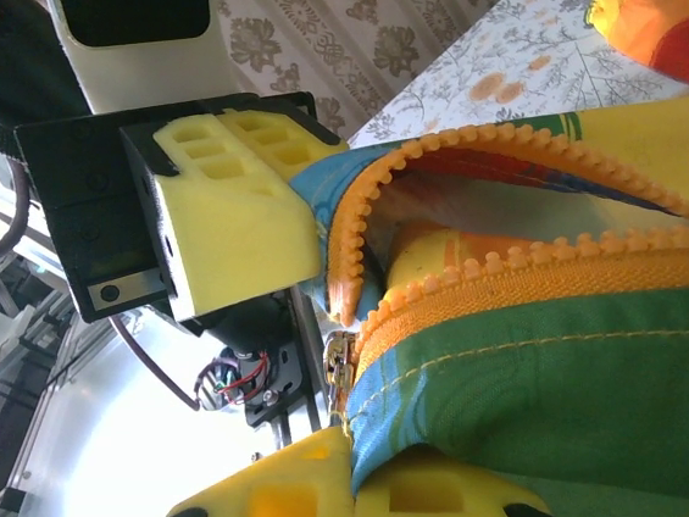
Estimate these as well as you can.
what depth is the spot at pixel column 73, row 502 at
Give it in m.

0.548 m

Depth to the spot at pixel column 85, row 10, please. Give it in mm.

129 mm

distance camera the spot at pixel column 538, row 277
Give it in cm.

7.1 cm

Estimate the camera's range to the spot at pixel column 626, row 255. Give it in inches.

2.7 in

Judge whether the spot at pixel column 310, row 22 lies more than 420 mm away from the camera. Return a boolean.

true

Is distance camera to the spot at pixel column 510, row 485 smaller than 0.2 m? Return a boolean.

true

